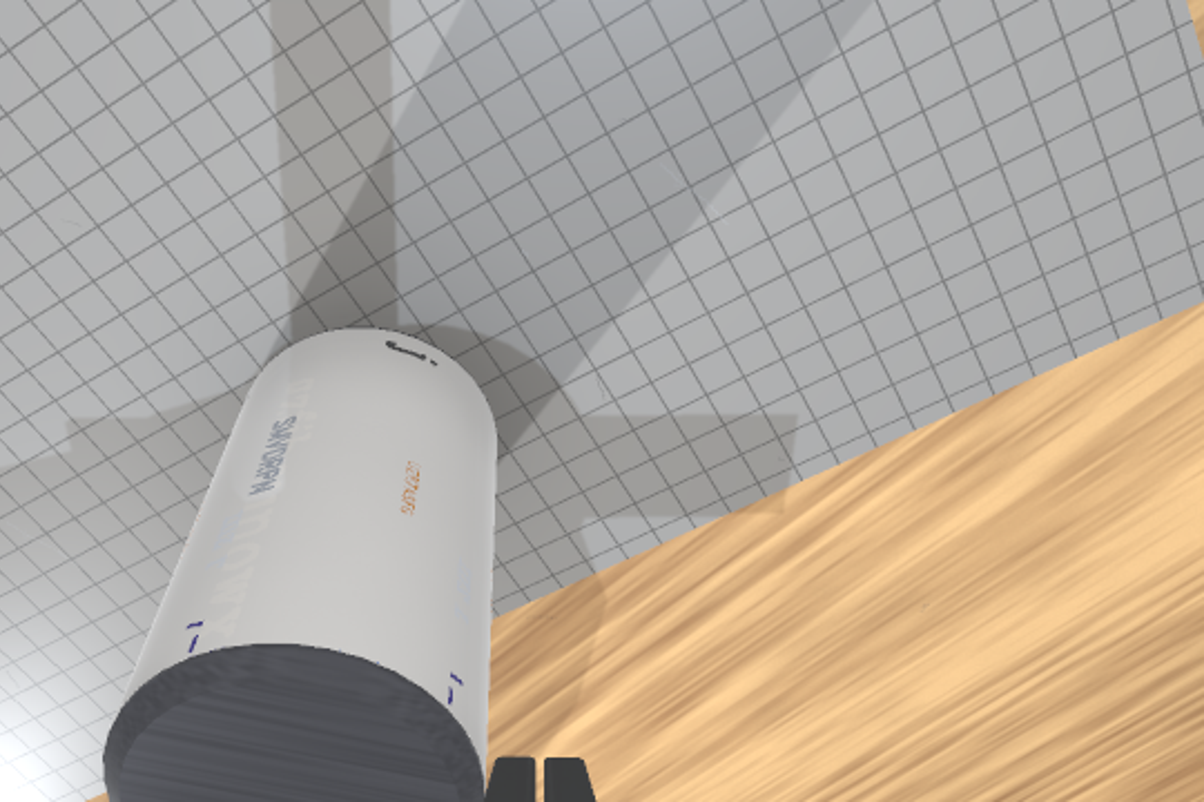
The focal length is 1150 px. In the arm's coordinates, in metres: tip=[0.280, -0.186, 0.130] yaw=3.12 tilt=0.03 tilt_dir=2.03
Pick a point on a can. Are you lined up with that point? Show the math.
Can: at (328, 593)
Going straight down, the gripper lands at: (531, 290)
Offset right in the image ≈ -0.035 m
Offset up in the image ≈ -0.008 m
Image right, in the arm's axes = (cos(yaw), sin(yaw)) = (cos(3.12), sin(3.12)) = (-1.000, 0.022)
Image up, in the arm's axes = (-sin(yaw), cos(yaw)) = (-0.022, -1.000)
Move = offset right * image right + offset up * image up = -0.035 * (-1.000, 0.022) + (-0.008) * (-0.022, -1.000) = (0.035, 0.007) m
New position = tip + move = (0.280, -0.186) + (0.035, 0.007) = (0.315, -0.179) m
Distance to move = sqrt(0.035^2 + 0.007^2) = 0.036 m
Lined up (within 0.02 m)? 0.036 >= 0.02, so no
